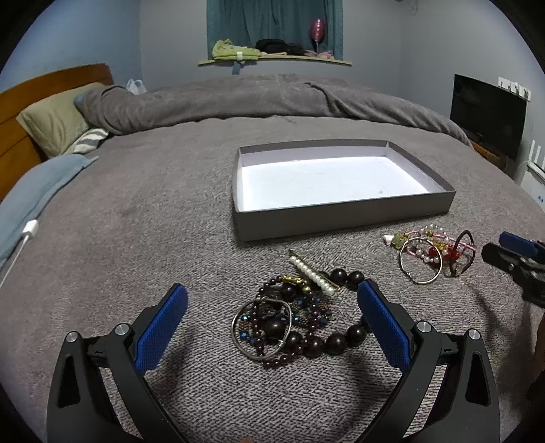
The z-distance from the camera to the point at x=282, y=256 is 19.1 cm.
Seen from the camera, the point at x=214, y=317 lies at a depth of 14.2 cm.
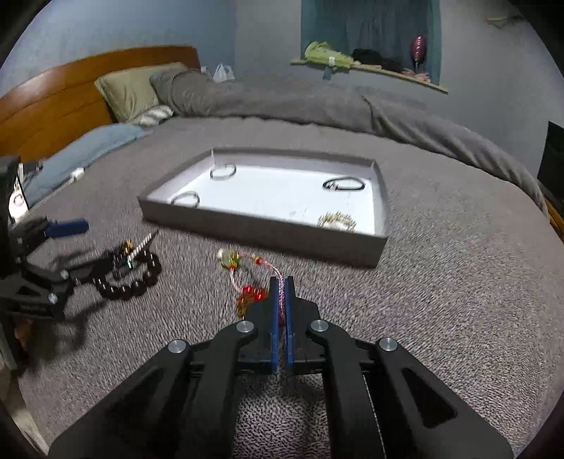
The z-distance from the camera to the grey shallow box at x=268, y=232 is 19.4 cm.
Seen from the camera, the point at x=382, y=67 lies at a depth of 149.6 cm.
